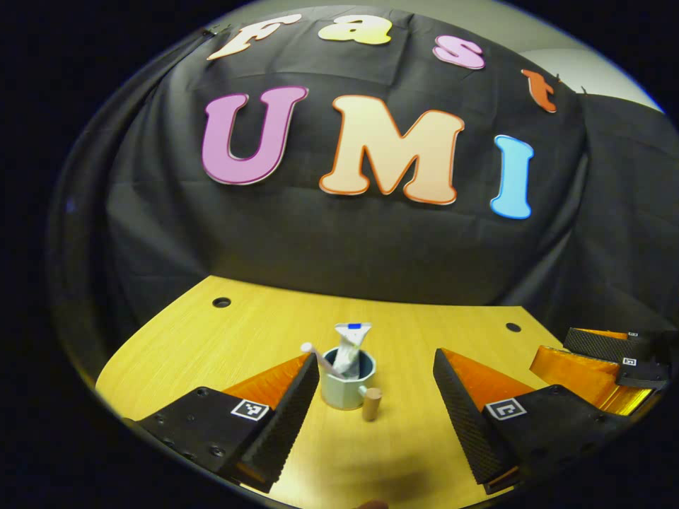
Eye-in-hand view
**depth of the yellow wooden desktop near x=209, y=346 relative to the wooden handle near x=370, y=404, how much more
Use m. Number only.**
0.140

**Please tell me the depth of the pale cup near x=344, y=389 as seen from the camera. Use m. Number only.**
0.256

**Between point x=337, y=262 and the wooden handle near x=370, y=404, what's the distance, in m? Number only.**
0.424

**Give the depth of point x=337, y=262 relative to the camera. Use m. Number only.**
0.609

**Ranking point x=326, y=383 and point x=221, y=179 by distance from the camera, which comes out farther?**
point x=221, y=179

